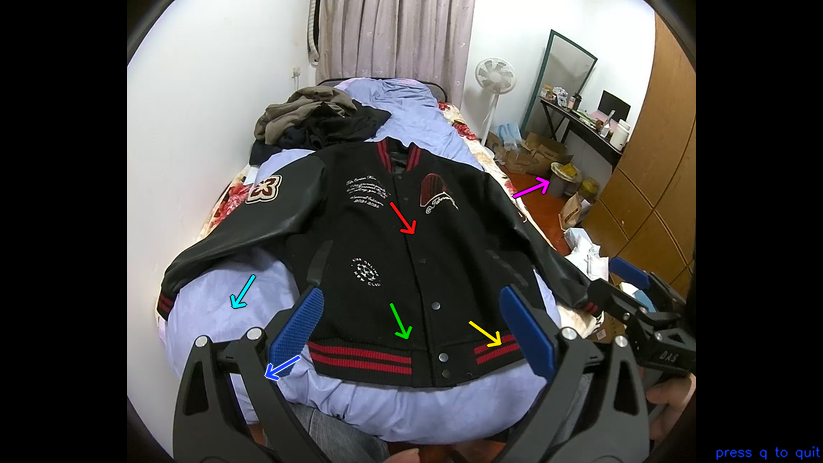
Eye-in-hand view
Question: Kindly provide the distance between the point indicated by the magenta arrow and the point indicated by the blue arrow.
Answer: Approx. 239.1 cm.

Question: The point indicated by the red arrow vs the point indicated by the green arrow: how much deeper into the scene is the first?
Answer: Approx. 19.5 cm.

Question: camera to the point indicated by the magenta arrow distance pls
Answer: Approx. 187.6 cm.

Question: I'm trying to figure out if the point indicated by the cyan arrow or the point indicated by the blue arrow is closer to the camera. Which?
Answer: The point indicated by the blue arrow.

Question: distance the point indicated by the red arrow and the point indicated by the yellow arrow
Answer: Approx. 30.0 cm.

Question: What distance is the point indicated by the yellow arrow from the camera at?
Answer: Approx. 28.8 cm.

